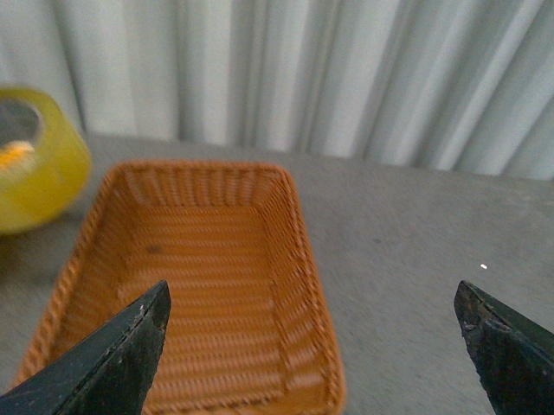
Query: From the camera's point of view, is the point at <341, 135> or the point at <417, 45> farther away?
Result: I think the point at <341, 135>.
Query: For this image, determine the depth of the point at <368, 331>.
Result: I'd say 38.6 cm.
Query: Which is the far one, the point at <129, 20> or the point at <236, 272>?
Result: I think the point at <129, 20>.
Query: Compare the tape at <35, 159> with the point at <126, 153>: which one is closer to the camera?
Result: The tape at <35, 159> is in front.
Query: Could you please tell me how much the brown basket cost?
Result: I'm sorry, but I can't tell the basket's price from a photo.
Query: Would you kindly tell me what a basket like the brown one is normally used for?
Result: It is normally used for holding, storing or carrying things.
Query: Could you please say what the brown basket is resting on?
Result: A grey tabletop.
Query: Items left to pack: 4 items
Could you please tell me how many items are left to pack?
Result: There are 4 items left to pack.
